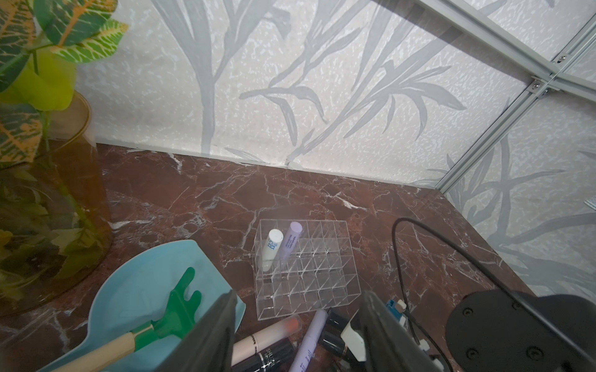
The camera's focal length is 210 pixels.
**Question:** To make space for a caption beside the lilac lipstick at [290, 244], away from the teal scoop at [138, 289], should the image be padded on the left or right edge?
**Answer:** right

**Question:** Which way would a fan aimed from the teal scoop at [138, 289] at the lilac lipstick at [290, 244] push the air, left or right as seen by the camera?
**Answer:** right

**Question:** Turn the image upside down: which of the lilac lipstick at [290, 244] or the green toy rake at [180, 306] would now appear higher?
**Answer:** the green toy rake

